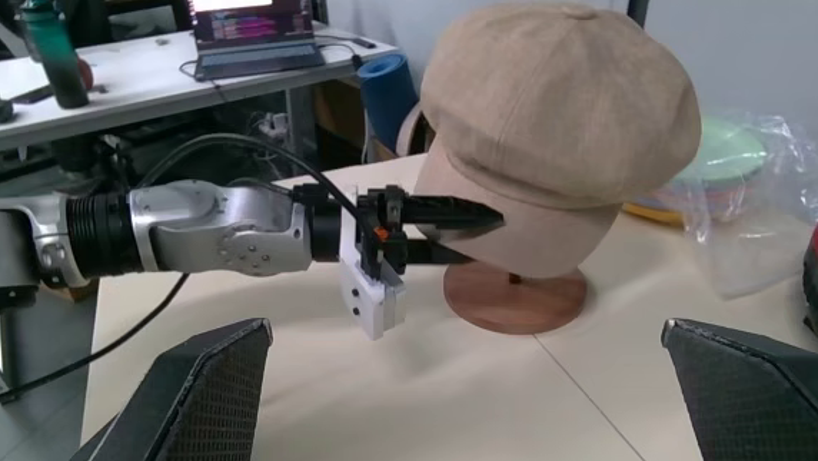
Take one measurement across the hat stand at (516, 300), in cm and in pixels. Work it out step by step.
True size ~ 13.3 cm
Opposite edges: (443, 294), (583, 306)
Size in the image = sqrt((583 - 443)**2 + (306 - 294)**2) = 141 px
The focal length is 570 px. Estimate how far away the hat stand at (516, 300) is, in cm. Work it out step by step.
Depth = focal length * true size / size in the image = 570 * 13.3 / 141 = 53.8 cm
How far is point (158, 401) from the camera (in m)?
0.069
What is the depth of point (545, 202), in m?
0.414
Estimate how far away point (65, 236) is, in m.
0.353
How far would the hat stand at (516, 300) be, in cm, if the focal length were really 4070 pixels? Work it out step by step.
Depth = focal length * true size / size in the image = 4070 * 13.3 / 141 = 383.9 cm
